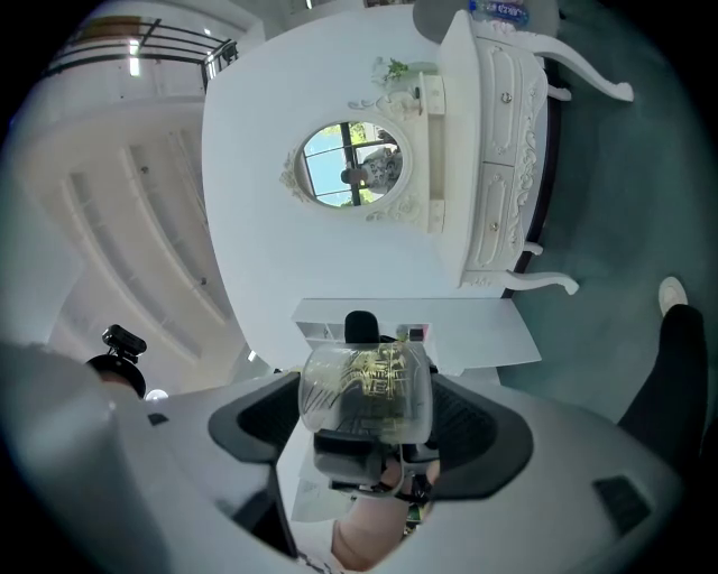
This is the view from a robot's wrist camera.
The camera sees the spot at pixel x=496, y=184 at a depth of 40 cm.
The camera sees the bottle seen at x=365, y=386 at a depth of 9 cm.
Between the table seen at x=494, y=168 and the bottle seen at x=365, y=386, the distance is 65 cm.
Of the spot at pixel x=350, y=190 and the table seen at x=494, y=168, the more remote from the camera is the spot at pixel x=350, y=190.
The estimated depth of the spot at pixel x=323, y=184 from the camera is 88 cm.
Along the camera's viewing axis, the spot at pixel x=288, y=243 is 121 cm out.
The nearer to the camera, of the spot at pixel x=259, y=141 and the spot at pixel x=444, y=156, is the spot at pixel x=444, y=156.
